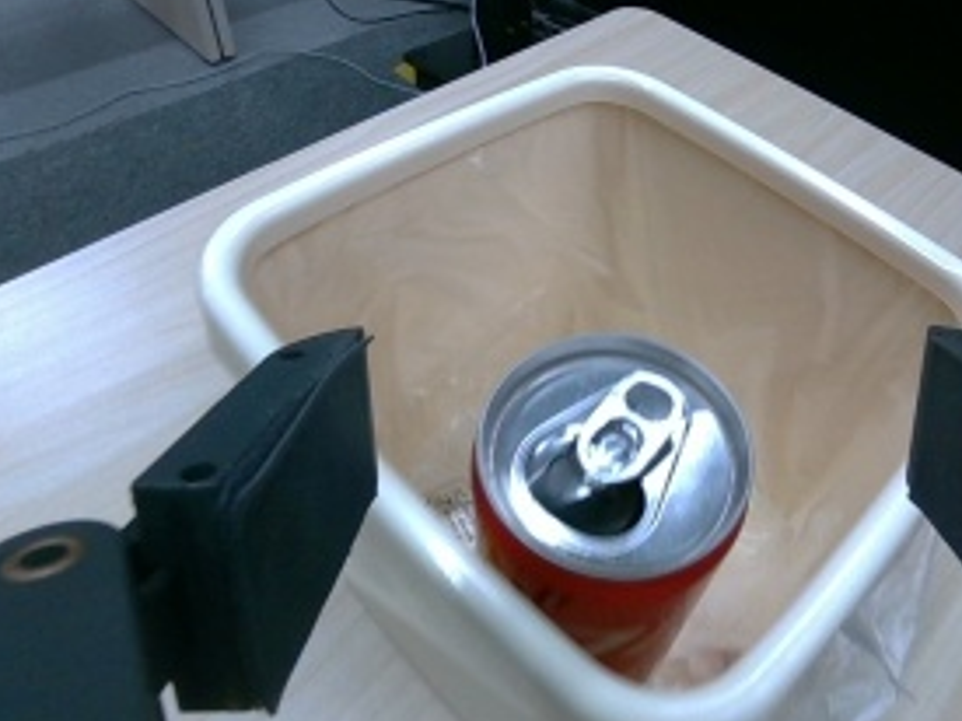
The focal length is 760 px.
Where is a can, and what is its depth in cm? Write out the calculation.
Pixel: (610, 481)
Opposite edges: (486, 413), (722, 557)
Apparent size = √((722 - 486)² + (557 - 413)²) = 276 px
Physical size ≈ 5.2 cm
Distance from the camera = focal length · physical size / apparent size = 760 · 5.2 / 276 = 14.3 cm
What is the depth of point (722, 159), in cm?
23.7
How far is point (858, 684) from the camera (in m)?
0.19
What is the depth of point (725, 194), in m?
0.24
